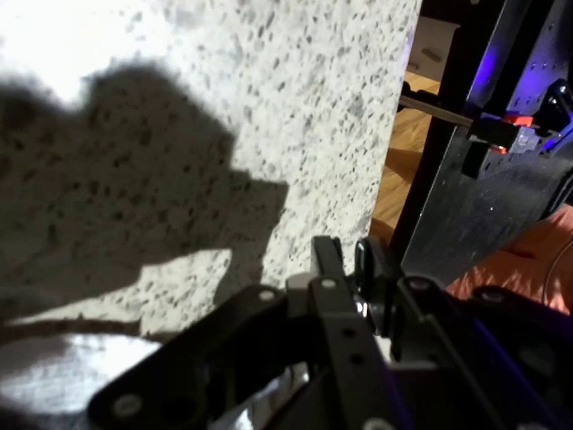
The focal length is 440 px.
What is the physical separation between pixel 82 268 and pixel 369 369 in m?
0.086

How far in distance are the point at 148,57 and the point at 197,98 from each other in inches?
0.79

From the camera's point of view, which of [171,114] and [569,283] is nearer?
[171,114]

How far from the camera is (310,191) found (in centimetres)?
19.3

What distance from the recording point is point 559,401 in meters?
0.106

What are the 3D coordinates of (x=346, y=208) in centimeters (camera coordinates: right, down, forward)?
(3.0, -0.4, 22.5)

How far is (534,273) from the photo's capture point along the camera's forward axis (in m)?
1.235

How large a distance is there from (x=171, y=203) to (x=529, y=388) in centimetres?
10.4

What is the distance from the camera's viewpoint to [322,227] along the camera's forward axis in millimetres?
216

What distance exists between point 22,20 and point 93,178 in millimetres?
41

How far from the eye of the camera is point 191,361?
9.4 cm

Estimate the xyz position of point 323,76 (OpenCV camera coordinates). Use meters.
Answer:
(0.014, -0.051, 0.163)

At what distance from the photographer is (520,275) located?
4.072 ft

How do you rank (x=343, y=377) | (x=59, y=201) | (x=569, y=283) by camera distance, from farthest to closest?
1. (x=569, y=283)
2. (x=59, y=201)
3. (x=343, y=377)

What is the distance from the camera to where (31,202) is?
105 millimetres

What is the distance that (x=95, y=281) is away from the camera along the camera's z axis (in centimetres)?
13.0

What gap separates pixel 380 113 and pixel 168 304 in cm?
12.6

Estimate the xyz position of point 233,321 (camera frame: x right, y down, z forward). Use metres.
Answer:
(-0.013, 0.026, 0.108)

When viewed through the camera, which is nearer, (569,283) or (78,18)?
(78,18)

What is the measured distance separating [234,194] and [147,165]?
0.040m

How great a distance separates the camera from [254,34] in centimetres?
13.0

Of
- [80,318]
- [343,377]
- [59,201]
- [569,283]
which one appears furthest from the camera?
[569,283]
